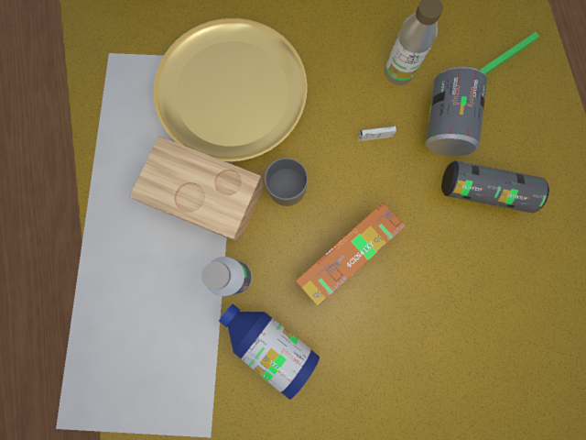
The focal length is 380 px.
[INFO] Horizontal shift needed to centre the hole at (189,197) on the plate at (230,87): 189 mm
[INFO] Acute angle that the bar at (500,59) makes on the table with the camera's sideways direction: 35 deg
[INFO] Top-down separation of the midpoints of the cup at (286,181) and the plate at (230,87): 178 mm
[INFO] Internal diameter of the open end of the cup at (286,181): 58 mm
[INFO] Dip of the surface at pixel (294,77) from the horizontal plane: 19 deg
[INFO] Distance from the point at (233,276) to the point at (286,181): 200 mm
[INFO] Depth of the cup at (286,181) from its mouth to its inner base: 45 mm
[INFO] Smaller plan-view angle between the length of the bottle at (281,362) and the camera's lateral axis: 38 deg
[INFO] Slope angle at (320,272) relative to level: 0 deg
